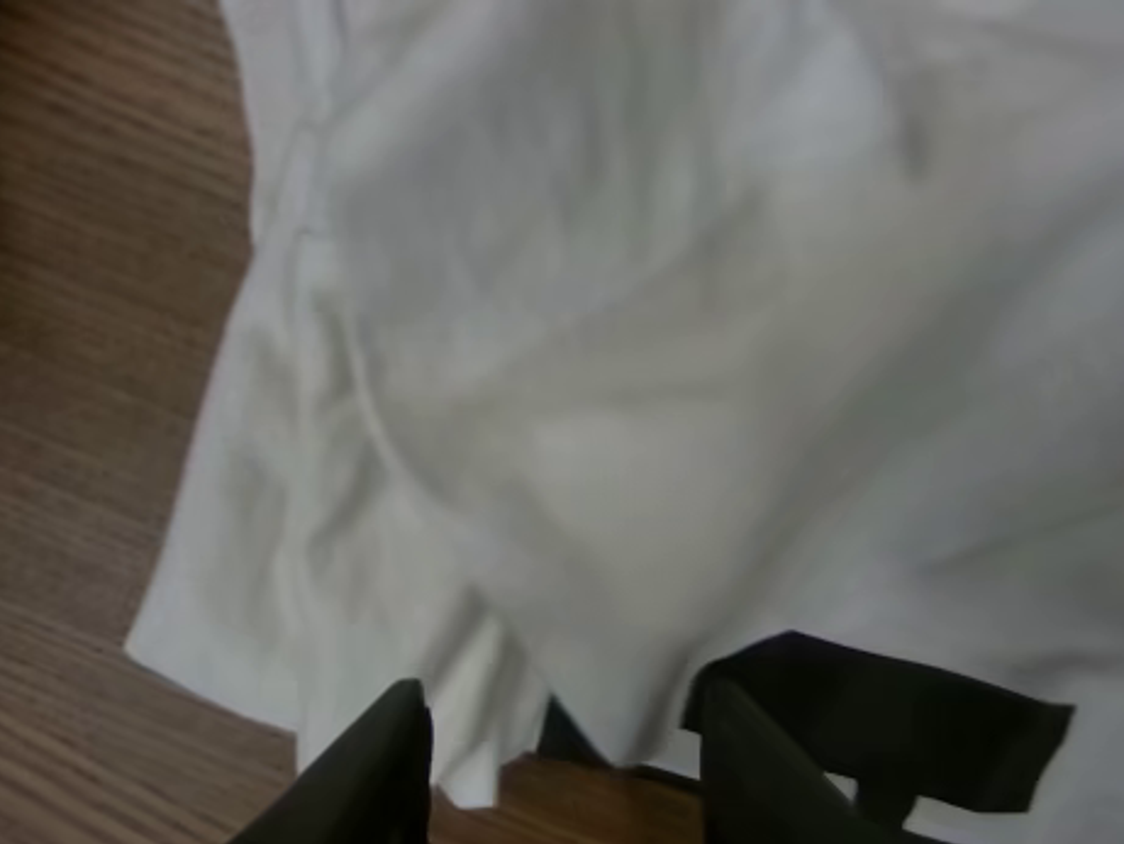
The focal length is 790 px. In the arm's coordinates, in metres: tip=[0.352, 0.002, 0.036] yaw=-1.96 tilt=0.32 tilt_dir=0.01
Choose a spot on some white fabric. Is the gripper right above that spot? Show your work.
White fabric: at (791, 313)
Going straight down, the gripper lands at: (597, 599)
Error right in the picture ≈ 0.031 m
Error up in the picture ≈ 0.049 m
Picture right, in the arm's axes = (cos(yaw), sin(yaw)) = (cos(-1.96), sin(-1.96)) = (-0.379, -0.925)
Picture up, in the arm's axes = (-sin(yaw), cos(yaw)) = (0.925, -0.379)
Move = error right · picture right + error up · picture up = 0.031 · (-0.379, -0.925) + 0.049 · (0.925, -0.379) = (0.034, -0.047) m
Target = tip + move = (0.352, 0.002) + (0.034, -0.047) = (0.386, -0.045) m
Length of the move = √(0.034² + (-0.047)²) = 0.058 m
Lined up (within 0.02 m)? 0.058 ≥ 0.02, so no
